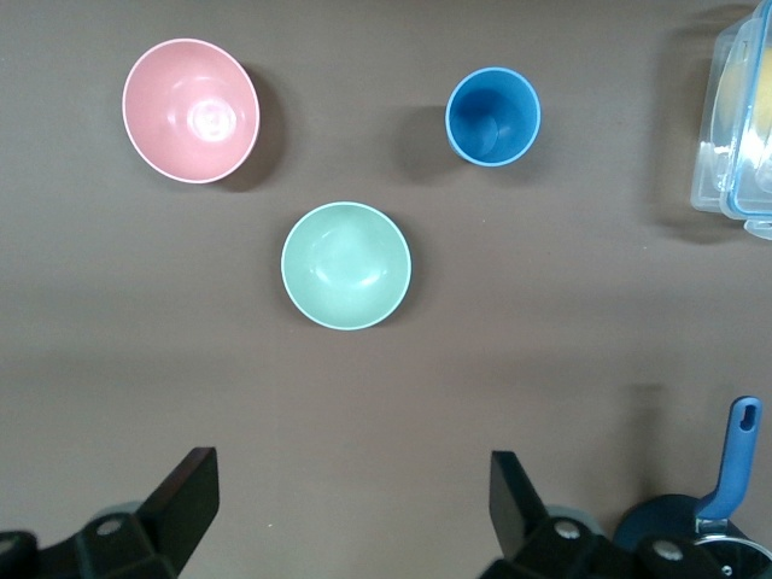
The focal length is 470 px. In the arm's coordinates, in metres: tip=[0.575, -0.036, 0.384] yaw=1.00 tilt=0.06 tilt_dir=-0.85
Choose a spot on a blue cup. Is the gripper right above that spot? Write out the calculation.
Blue cup: pixel (491, 111)
Spot straight below the gripper: (381, 289)
Offset right in the picture ≈ 0.117 m
Offset up in the picture ≈ 0.186 m
Picture right, in the arm's axes = (cos(yaw), sin(yaw)) = (cos(1.00), sin(1.00)) = (0.540, 0.841)
Picture up, in the arm's axes = (-sin(yaw), cos(yaw)) = (-0.841, 0.540)
Move = offset right × picture right + offset up × picture up = 0.117 × (0.540, 0.841) + 0.186 × (-0.841, 0.540) = (-0.093, 0.199) m
Goal = tip + move = (0.575, -0.036) + (-0.093, 0.199) = (0.482, 0.163) m
Length of the move = √((-0.093)² + 0.199²) = 0.220 m
Lined up (within 0.02 m)? 0.220 ≥ 0.02, so no
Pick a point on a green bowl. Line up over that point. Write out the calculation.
Green bowl: pixel (346, 253)
Spot straight below the gripper: (381, 289)
Offset right in the picture ≈ -0.039 m
Offset up in the picture ≈ 0.038 m
Picture right, in the arm's axes = (cos(yaw), sin(yaw)) = (cos(1.00), sin(1.00)) = (0.540, 0.841)
Picture up, in the arm's axes = (-sin(yaw), cos(yaw)) = (-0.841, 0.540)
Move = offset right × picture right + offset up × picture up = -0.039 × (0.540, 0.841) + 0.038 × (-0.841, 0.540) = (-0.053, -0.012) m
Goal = tip + move = (0.575, -0.036) + (-0.053, -0.012) = (0.522, -0.048) m
Length of the move = √((-0.053)² + (-0.012)²) = 0.054 m
Already lined up (within 0.02 m)? 0.054 ≥ 0.02, so no
